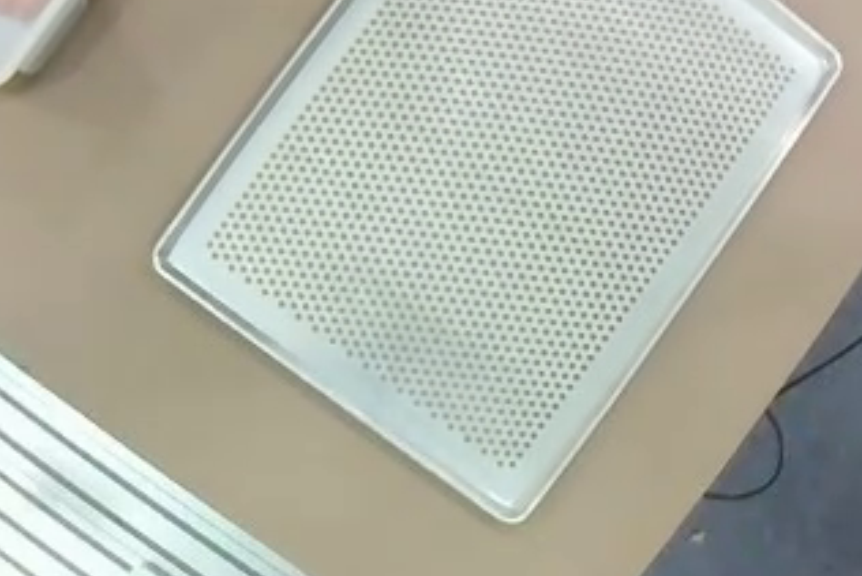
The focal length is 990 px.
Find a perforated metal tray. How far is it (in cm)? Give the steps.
Pixel: (462, 214)
Edges: (318, 26), (686, 294)
Span in the image = √((686 - 318)² + (294 - 26)²) = 455 px
True span ≈ 30.6 cm
Distance = focal length × true span / span in the image = 990 × 30.6 / 455 = 66.6 cm
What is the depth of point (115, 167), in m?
0.65
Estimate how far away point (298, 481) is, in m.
0.67
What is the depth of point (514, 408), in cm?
65.9
